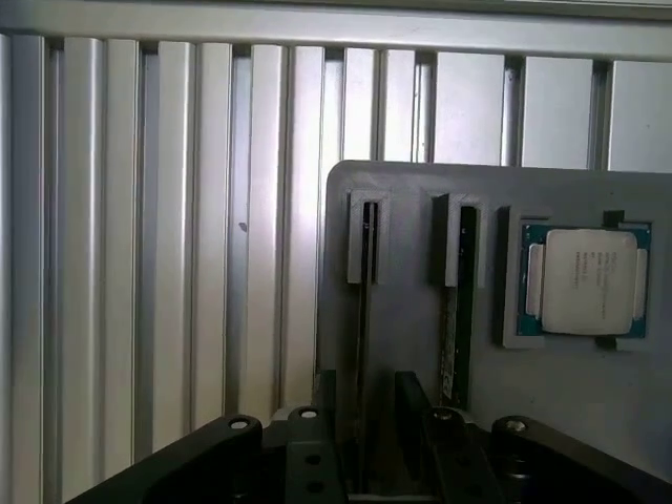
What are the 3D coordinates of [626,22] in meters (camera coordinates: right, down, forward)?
(0.130, -0.104, 0.182)

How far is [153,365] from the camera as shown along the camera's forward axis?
18.3cm

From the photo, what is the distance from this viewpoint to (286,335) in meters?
0.18

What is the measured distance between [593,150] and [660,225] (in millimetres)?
43

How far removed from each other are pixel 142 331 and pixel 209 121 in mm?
98

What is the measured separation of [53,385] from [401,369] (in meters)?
0.15

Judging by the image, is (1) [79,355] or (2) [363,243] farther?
(1) [79,355]

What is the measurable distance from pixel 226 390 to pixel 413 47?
17.3 centimetres

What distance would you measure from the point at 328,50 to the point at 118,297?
14.4cm

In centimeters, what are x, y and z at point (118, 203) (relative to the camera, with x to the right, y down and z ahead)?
(-9.6, -2.4, 18.1)

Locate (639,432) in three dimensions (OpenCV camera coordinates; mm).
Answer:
(135, 77, 180)

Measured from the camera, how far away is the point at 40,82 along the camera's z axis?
0.581ft

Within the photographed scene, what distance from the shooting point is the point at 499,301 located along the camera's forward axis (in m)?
0.17

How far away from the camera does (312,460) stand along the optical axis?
8.6cm

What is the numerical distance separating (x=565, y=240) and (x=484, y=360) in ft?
0.20

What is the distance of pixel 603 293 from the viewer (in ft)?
0.54

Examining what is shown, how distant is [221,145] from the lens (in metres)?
0.18

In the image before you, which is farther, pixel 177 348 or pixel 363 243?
pixel 177 348

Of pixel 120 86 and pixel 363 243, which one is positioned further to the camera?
pixel 120 86

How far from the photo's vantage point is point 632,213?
6.61 inches

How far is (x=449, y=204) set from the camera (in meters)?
0.15
